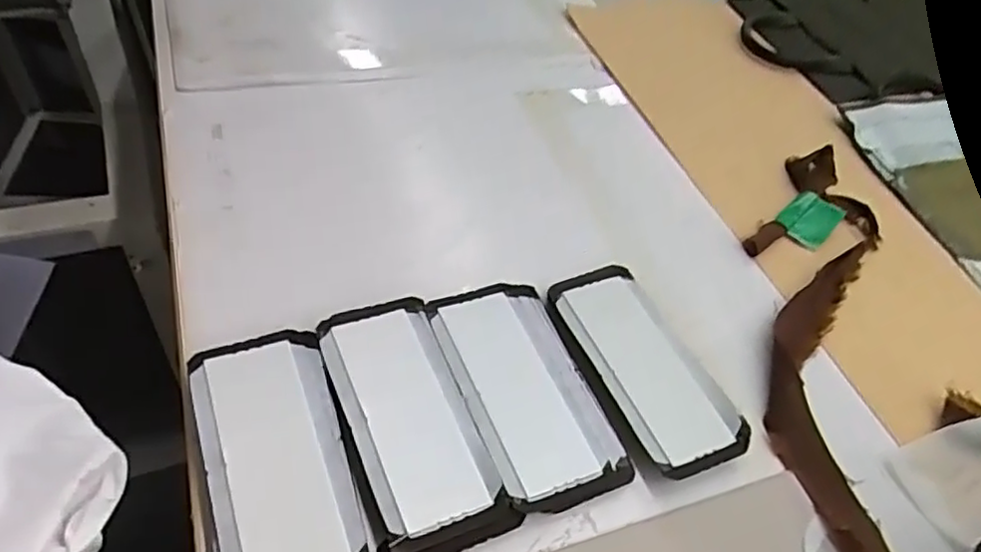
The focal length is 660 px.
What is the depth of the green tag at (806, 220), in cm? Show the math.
Edges: (825, 199), (791, 240)
True size ≈ 4.8 cm
Size in pixels = sqrt((825 - 791)^2 + (240 - 199)^2) = 53 px
Depth = focal length * true size / size in pixels = 660 * 4.8 / 53 = 59.8 cm
